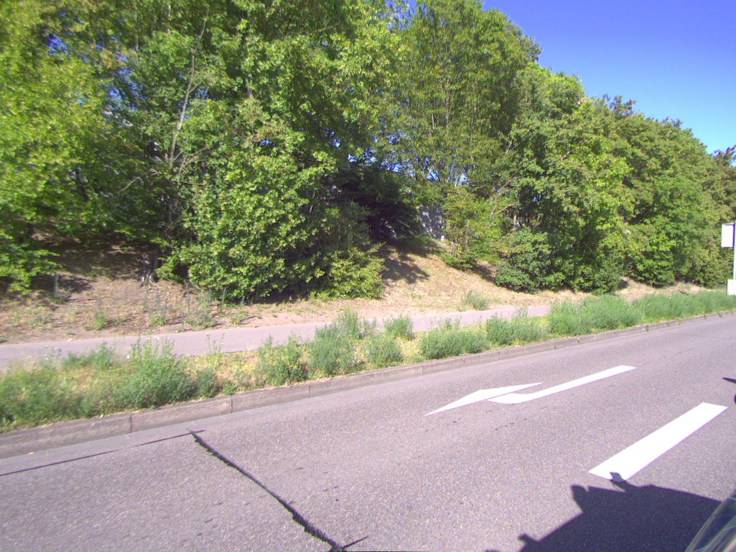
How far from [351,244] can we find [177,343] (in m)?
6.51

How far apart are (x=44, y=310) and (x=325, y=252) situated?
20.7ft

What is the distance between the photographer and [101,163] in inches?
384

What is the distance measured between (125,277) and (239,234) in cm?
271

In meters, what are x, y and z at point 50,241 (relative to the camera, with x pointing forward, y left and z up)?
(10.66, 7.33, 0.77)

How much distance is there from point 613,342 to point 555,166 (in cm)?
925

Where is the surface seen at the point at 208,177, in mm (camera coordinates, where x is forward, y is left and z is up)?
(12022, 4191, 2476)

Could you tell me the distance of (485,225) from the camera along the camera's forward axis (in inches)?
691

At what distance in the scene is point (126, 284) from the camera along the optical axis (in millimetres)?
10024

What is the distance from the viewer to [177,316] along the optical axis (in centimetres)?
924

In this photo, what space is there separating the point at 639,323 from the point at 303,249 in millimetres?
9644

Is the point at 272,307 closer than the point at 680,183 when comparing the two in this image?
Yes

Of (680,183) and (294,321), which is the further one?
(680,183)

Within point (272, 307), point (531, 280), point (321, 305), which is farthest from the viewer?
point (531, 280)

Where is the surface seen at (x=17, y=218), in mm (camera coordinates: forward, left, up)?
(9605, 7272, 1152)

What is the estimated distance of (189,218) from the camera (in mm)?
10571

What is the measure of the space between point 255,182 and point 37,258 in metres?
4.31

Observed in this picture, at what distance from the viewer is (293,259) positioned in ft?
38.3

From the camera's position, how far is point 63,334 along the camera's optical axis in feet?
25.2

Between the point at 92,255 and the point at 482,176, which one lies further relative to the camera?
the point at 482,176

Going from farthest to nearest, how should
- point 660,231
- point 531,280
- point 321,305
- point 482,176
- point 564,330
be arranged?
point 660,231, point 482,176, point 531,280, point 321,305, point 564,330

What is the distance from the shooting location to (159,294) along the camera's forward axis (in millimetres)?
8724

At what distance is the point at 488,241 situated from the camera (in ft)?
70.0
